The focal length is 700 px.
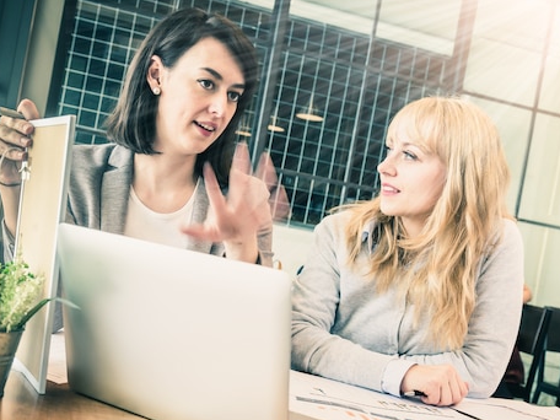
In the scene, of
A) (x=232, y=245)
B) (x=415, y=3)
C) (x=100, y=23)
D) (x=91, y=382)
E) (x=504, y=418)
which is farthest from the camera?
(x=415, y=3)

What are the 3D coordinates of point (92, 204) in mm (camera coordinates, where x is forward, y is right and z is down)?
(1676, -456, -14)

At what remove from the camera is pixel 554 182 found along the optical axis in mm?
6563

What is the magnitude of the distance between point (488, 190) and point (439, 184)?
0.12 meters

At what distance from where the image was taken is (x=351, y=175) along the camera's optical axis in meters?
6.14

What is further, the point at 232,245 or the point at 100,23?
the point at 100,23

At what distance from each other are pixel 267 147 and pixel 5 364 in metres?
4.77

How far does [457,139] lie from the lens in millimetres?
1833

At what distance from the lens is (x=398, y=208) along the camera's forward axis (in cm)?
179

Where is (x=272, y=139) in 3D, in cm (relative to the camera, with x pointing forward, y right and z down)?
(558, -7, -56)

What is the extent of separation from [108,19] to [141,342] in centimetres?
477

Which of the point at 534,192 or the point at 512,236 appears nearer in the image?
the point at 512,236

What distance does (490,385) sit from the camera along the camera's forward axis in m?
1.60

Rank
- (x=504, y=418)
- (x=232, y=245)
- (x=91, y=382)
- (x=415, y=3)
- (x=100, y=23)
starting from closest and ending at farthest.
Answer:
(x=91, y=382)
(x=504, y=418)
(x=232, y=245)
(x=100, y=23)
(x=415, y=3)

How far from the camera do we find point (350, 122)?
6.37 m

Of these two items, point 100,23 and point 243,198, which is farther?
point 100,23

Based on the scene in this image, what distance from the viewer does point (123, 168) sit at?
5.70 ft

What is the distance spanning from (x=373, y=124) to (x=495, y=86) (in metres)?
1.25

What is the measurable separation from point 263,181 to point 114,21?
3816 millimetres

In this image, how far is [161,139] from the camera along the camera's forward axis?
6.09ft

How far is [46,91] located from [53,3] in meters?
0.60

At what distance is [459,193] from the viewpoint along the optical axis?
181 centimetres

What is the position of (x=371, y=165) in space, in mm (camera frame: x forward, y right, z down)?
(6266, 813, -399)
